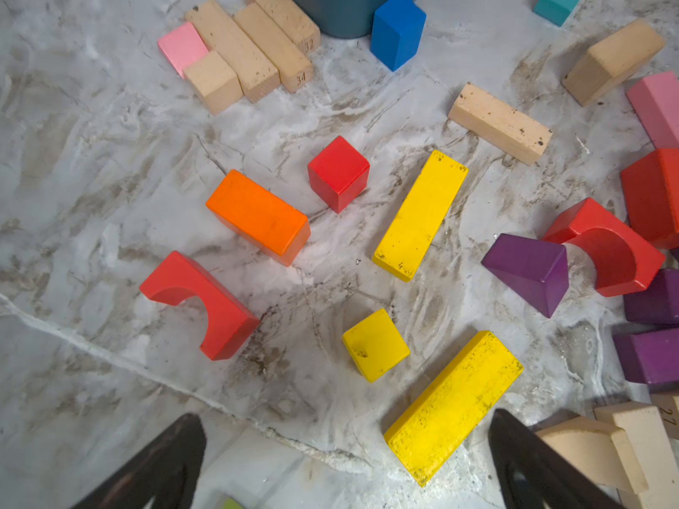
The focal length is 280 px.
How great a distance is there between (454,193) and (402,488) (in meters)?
0.174

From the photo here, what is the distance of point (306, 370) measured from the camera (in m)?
0.176

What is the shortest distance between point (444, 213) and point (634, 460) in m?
0.159

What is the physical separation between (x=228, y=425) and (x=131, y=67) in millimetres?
260

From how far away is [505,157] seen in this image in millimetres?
219

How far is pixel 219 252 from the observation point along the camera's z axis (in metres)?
0.195

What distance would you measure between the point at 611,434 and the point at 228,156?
0.935 feet

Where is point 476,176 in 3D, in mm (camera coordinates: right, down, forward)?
(104, -55, 214)

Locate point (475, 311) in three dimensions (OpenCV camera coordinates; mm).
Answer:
(91, 36, 188)

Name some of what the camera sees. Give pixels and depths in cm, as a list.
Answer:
- yellow bar (451, 406): 15.9 cm

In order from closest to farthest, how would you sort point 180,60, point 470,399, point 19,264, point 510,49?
point 470,399 → point 19,264 → point 180,60 → point 510,49

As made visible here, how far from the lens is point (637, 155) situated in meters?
0.223

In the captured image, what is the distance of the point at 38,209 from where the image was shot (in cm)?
20.0

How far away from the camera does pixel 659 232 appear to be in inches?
7.29

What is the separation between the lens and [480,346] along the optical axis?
0.551 ft

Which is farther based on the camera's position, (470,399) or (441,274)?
(441,274)

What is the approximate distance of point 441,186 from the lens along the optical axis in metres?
0.195

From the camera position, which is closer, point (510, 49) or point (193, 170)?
point (193, 170)
